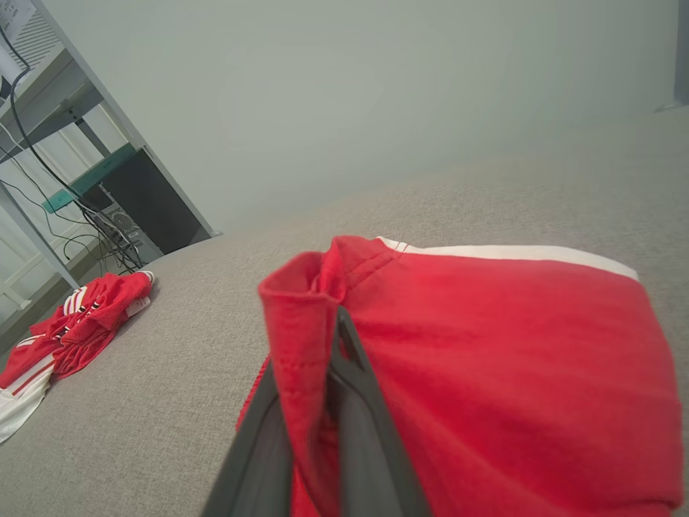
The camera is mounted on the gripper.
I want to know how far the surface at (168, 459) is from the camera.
Estimated at 21.9 cm.
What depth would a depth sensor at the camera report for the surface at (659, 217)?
21.3 cm or so.
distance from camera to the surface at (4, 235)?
The depth is 177.7 cm.
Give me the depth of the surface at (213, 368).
26.7 cm from the camera.
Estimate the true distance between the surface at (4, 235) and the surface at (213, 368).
Around 233.3 cm, point to point.
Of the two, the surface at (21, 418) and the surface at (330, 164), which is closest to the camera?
The nearer one is the surface at (21, 418).
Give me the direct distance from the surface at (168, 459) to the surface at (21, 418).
I'd say 28.2 cm.
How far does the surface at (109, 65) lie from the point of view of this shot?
About 70.4 cm.
